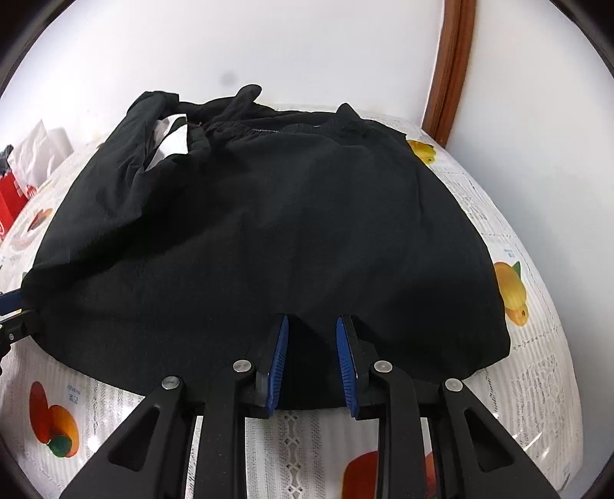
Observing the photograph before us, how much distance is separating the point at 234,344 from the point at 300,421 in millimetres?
52

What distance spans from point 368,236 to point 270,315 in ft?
0.26

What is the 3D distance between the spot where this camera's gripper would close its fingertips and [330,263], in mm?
37

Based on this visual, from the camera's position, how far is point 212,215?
0.16 meters

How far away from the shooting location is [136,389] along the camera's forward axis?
0.286 feet

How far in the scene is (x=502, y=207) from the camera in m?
0.33

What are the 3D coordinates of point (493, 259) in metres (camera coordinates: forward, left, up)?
(0.191, -0.178, 0.000)

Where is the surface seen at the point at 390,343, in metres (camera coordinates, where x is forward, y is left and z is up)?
(0.121, -0.041, -0.046)

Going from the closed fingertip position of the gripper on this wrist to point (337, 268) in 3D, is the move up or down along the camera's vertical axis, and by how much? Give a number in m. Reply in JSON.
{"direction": "up", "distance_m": 0.031}

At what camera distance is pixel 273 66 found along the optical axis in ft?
1.20

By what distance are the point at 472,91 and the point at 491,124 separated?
0.345 feet

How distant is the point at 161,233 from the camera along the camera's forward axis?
0.464ft

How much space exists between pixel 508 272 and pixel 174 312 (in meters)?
0.28

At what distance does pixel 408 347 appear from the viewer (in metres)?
0.12

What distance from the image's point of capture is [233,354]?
4.32 inches

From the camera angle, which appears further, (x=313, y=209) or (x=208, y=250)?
(x=313, y=209)

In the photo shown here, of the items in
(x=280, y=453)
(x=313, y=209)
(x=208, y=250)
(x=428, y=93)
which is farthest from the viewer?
(x=428, y=93)

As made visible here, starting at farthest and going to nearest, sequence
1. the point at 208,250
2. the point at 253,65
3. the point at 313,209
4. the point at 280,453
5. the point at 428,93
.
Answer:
the point at 428,93
the point at 253,65
the point at 313,209
the point at 208,250
the point at 280,453

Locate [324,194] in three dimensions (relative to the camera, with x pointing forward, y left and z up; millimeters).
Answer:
(172, -7, 47)

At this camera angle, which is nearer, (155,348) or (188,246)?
(155,348)

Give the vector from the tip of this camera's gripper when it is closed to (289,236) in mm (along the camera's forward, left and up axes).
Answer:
(21, 17, 51)

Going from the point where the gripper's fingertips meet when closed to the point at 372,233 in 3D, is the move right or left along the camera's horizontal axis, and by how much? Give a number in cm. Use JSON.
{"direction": "right", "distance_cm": 3.7}

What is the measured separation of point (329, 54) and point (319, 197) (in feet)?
1.37

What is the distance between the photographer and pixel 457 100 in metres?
0.39

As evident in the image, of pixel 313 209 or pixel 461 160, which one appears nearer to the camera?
pixel 313 209

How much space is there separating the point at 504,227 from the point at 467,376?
0.22m

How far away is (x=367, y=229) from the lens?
0.512 ft
